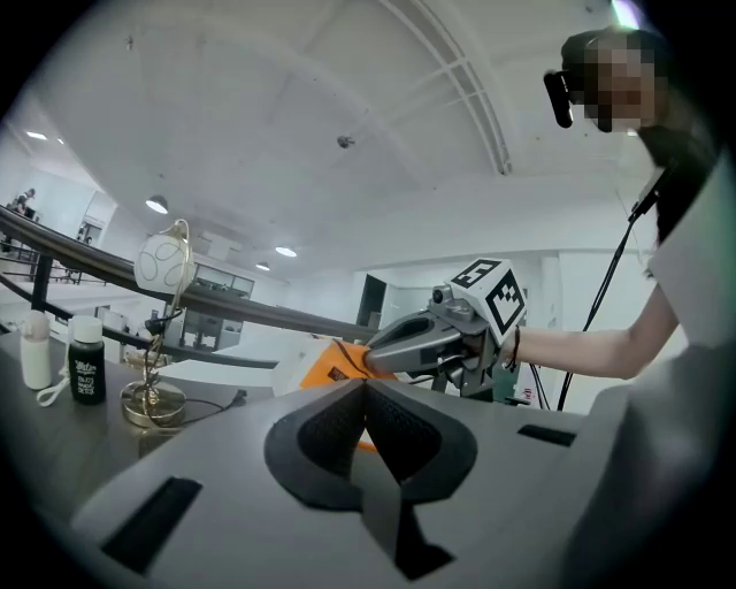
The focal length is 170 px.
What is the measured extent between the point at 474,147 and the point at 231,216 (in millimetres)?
5631

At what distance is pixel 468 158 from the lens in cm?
192.8

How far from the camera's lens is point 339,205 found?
350.9cm

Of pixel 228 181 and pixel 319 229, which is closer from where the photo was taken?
pixel 228 181

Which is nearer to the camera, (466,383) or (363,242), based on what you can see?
(466,383)

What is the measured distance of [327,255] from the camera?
4.402 meters

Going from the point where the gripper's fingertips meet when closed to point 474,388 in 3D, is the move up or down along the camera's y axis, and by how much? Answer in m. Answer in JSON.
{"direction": "down", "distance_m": 0.067}

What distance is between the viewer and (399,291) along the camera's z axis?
4.998 meters

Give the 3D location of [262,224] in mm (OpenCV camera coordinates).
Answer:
(-2827, -1962, 4241)

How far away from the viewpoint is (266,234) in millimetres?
4656

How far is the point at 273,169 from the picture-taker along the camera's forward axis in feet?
8.642

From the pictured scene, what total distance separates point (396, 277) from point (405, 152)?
317.0 centimetres

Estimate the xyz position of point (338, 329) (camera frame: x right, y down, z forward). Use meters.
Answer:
(-0.123, 0.163, 0.810)

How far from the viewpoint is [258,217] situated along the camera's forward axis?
155.84 inches

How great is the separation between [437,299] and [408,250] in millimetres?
2772

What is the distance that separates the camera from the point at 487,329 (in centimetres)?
14.6

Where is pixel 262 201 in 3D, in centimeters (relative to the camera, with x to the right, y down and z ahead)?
(-237.2, -218.5, 343.2)

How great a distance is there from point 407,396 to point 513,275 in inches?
6.55

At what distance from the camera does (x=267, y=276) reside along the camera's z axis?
5954mm

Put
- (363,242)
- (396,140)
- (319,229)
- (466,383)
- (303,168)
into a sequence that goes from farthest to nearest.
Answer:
(319,229), (363,242), (303,168), (396,140), (466,383)

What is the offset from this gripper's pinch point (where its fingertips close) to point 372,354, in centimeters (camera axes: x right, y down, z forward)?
(0.0, 0.8, 6.2)

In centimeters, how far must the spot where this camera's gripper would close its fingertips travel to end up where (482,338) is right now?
11.6

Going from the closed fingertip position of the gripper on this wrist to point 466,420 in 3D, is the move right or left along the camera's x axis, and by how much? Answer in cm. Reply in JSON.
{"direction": "right", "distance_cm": 3.4}

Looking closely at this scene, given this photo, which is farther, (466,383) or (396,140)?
(396,140)

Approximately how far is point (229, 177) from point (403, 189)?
11.821ft

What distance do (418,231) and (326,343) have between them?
297.6 centimetres

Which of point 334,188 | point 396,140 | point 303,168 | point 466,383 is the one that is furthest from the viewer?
point 334,188
